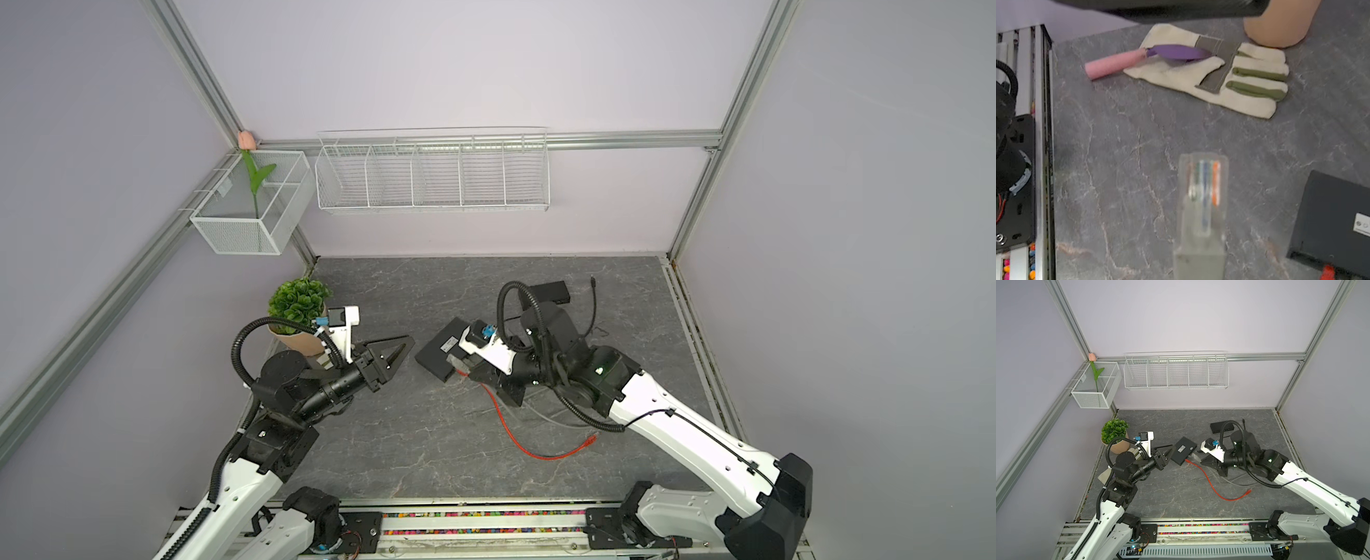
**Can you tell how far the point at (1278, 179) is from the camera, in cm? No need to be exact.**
43 centimeters

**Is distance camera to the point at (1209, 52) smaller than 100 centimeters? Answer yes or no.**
Yes

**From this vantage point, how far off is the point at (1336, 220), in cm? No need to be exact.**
37 centimeters

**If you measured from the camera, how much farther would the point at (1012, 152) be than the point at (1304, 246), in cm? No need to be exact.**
7 centimeters

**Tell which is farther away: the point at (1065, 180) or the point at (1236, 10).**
The point at (1065, 180)

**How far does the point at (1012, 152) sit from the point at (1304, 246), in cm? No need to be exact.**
36 centimeters

